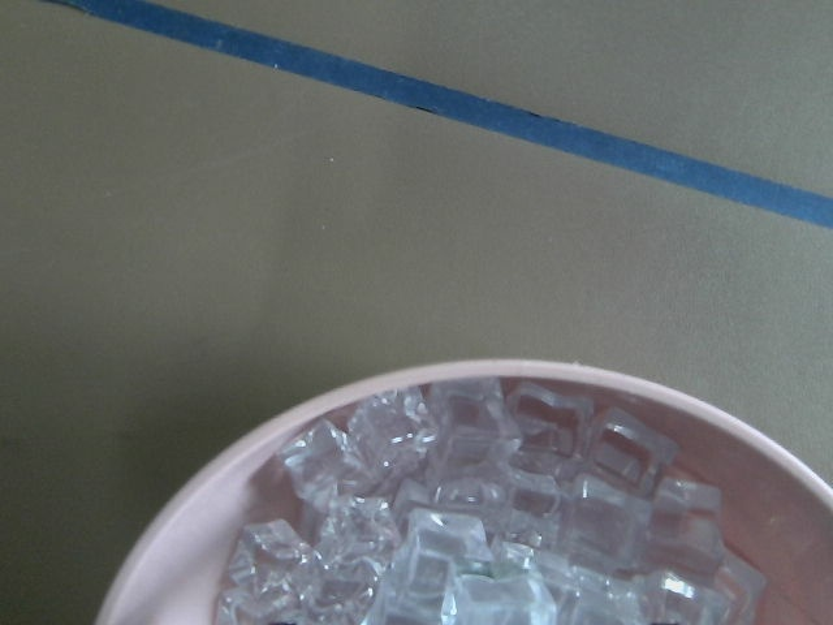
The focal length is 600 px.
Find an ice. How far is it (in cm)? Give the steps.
Position in the image: (326, 465)
Opposite edges: (292, 483), (356, 447)
Span in pixels = √((356 − 292)² + (483 − 447)²) = 73 px
True span ≈ 2.2 cm
Distance from the camera = focal length × true span ÷ span in pixels = 600 × 2.2 ÷ 73 = 18.1 cm
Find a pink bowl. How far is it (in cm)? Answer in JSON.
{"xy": [776, 501], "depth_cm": 15.1}
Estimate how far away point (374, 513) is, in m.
0.181
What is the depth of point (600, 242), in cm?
21.9
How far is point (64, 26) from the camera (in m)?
0.218
